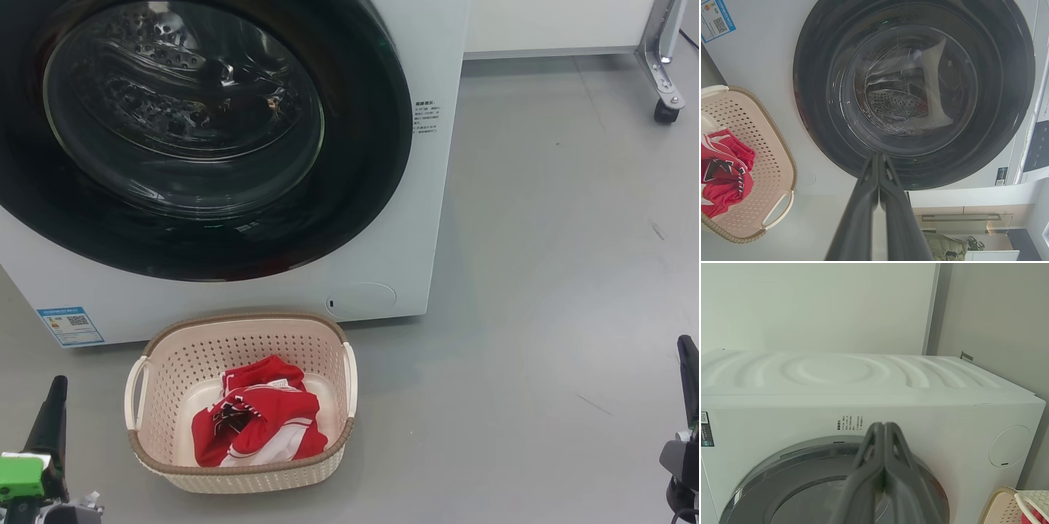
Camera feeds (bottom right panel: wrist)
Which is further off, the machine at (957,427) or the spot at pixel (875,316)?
As for the machine at (957,427) and the spot at pixel (875,316), the farther away is the spot at pixel (875,316).

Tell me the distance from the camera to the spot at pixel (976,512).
The photo places the spot at pixel (976,512) at a depth of 53.0cm.

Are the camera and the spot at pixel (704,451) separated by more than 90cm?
no

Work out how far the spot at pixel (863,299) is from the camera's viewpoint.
The camera sees the spot at pixel (863,299) at a depth of 96.9cm.

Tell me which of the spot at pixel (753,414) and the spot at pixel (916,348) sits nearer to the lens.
Of the spot at pixel (753,414) and the spot at pixel (916,348), the lower depth value goes to the spot at pixel (753,414).

